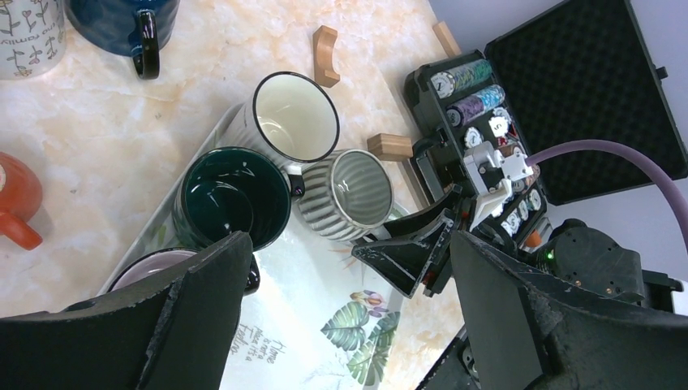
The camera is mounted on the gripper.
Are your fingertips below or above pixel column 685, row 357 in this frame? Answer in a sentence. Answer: The fingertips appear above pixel column 685, row 357 in the frame.
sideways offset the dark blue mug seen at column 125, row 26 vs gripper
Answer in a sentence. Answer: Lining my fingers up with the dark blue mug seen at column 125, row 26 takes a sideways move of 19.4 cm to the left.
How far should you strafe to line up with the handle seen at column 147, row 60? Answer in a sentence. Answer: The side offset from the fingertips to the handle seen at column 147, row 60 works out to 17.9 cm to the left.
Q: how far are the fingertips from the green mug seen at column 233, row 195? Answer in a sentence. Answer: Distance from the claw tips to the green mug seen at column 233, row 195 is estimated at 23.9 cm.
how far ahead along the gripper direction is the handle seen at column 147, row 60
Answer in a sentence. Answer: For the fingertips to be even with the handle seen at column 147, row 60, the arm must advance 20.7 cm.
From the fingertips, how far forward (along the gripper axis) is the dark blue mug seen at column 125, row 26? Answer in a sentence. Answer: Counting only the direction the gripper points, the dark blue mug seen at column 125, row 26 is ahead of the jaw tips by 22.2 cm.
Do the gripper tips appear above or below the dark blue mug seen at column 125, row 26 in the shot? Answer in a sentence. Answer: In the shot, the gripper tips are below the dark blue mug seen at column 125, row 26.
